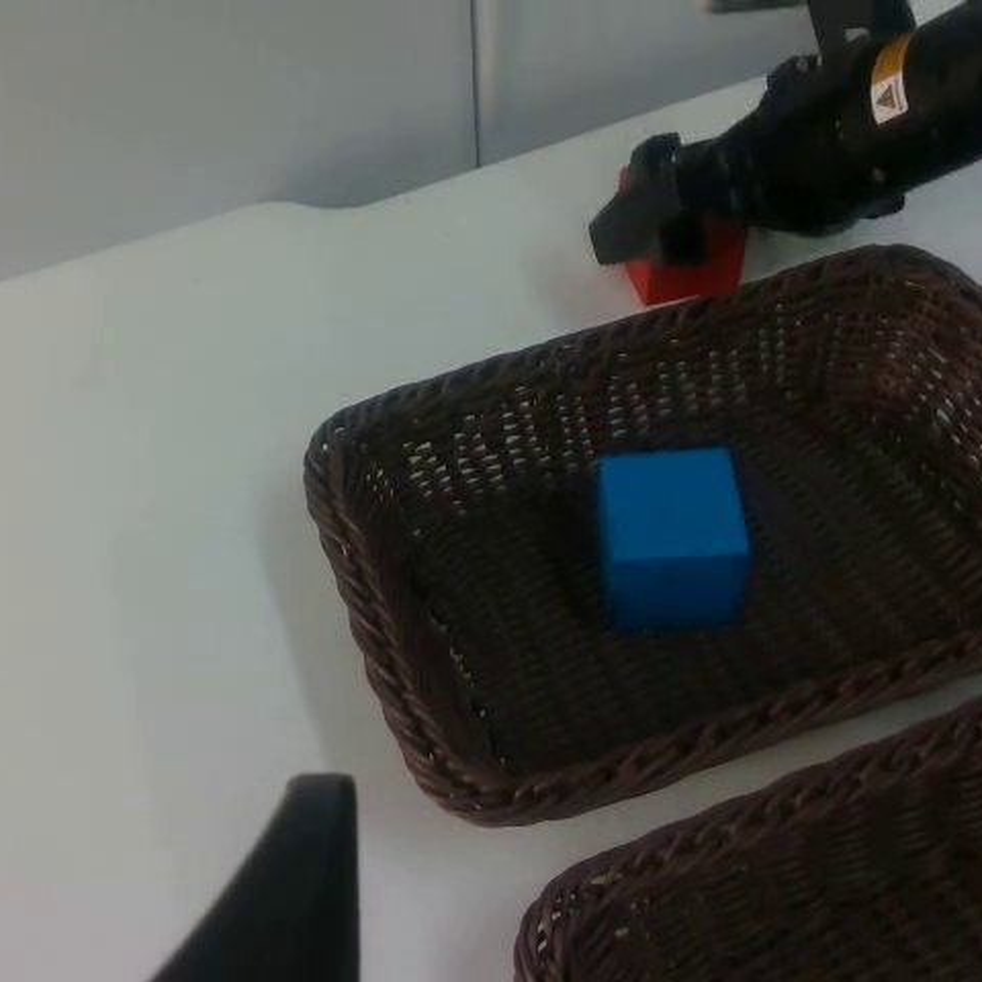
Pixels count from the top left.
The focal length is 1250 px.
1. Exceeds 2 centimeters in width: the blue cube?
Yes.
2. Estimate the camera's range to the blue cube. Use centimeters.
46.3 centimeters.
